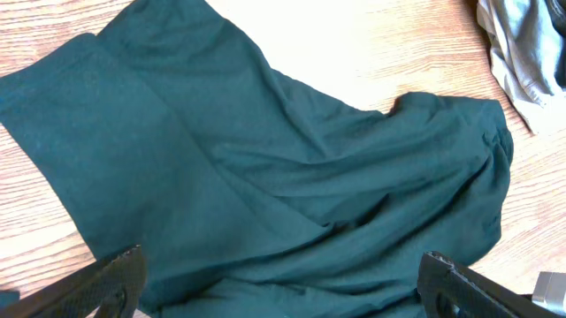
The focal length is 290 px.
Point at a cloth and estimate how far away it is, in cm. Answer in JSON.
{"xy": [286, 194], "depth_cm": 34.7}
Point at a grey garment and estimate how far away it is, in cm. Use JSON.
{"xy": [523, 23], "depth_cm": 39.1}
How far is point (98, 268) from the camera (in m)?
0.074
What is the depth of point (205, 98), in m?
0.336
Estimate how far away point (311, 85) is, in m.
0.371
